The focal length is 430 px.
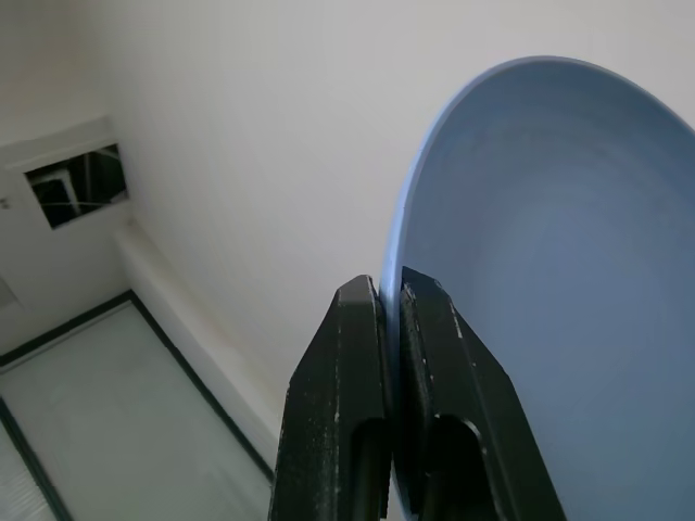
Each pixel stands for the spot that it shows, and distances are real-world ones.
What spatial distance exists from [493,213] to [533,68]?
0.150 ft

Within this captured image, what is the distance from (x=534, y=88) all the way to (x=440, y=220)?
0.192 feet

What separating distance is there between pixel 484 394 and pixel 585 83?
131 mm

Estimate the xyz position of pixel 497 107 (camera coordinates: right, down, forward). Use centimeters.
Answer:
(4.7, -4.6, 12.9)

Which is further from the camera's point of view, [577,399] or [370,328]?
[577,399]

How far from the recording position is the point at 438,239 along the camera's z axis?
0.117 meters

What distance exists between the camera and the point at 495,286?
0.129 metres

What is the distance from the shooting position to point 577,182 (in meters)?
0.153

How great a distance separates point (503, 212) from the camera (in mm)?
135

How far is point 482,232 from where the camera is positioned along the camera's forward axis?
0.426 feet

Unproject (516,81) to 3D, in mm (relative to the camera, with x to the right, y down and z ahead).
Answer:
(53, -54, 129)

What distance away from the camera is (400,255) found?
84 mm

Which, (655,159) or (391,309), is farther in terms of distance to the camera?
(655,159)

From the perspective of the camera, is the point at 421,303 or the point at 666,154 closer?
the point at 421,303

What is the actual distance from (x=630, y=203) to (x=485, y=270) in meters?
0.078

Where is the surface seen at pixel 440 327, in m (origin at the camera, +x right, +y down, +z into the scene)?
(0.017, 0.011, 0.072)

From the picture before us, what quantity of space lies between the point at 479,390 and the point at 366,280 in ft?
0.101

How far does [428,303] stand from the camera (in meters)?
0.077

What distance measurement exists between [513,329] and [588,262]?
4.4 centimetres

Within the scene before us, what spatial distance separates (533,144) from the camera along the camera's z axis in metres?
0.143

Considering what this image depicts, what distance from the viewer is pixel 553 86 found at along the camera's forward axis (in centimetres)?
13.9
